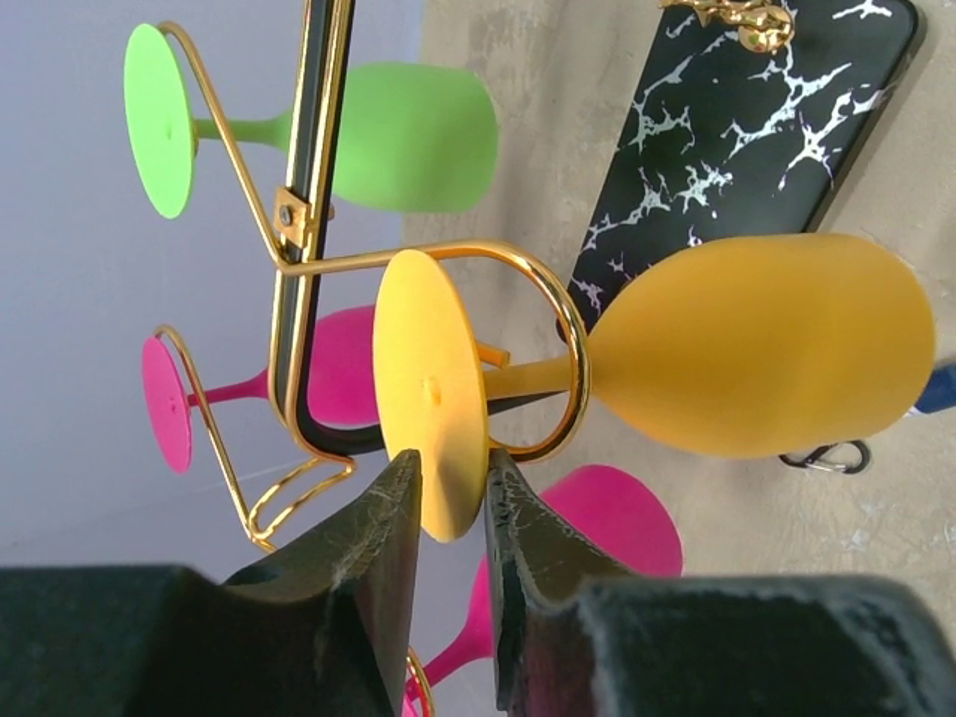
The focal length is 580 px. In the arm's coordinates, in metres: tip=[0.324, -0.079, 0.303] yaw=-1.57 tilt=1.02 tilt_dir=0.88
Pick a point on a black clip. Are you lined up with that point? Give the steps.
Black clip: at (814, 462)
Where the gripper would land if it went straight down: (453, 461)
Offset right in the image ≈ -0.015 m (measured in the arm's xy plane; from this camera angle, the point appears right of the landing spot)
Offset up in the image ≈ -0.087 m
Image right, in the arm's axes = (cos(yaw), sin(yaw)) = (cos(-1.57), sin(-1.57)) = (0.001, -1.000)
Image up, in the arm's axes = (-sin(yaw), cos(yaw)) = (1.000, 0.001)
Move = offset right * image right + offset up * image up = -0.015 * (0.001, -1.000) + (-0.087) * (1.000, 0.001) = (-0.087, 0.015) m
New position = tip + move = (0.324, -0.079) + (-0.087, 0.015) = (0.237, -0.064) m
Distance to move = sqrt((-0.087)^2 + 0.015^2) = 0.088 m
Lined up (within 0.02 m)? 0.088 >= 0.02, so no
